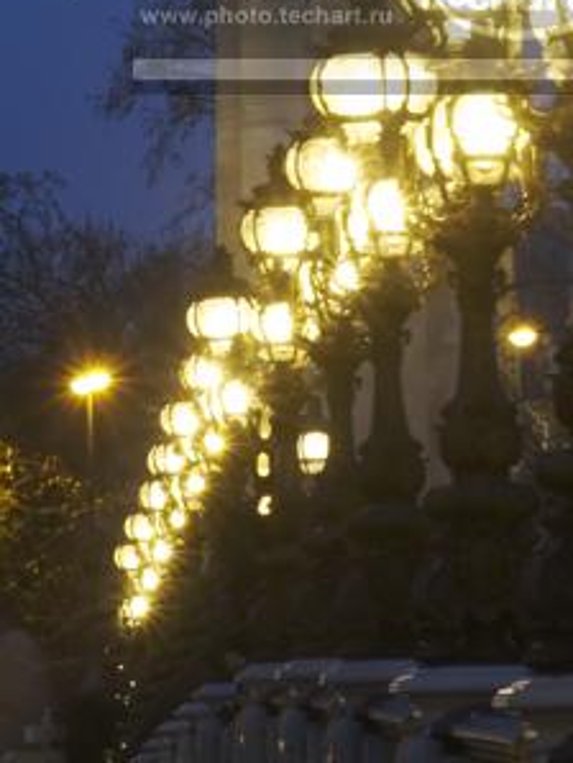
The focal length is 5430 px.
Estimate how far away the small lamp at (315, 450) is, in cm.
4010.9
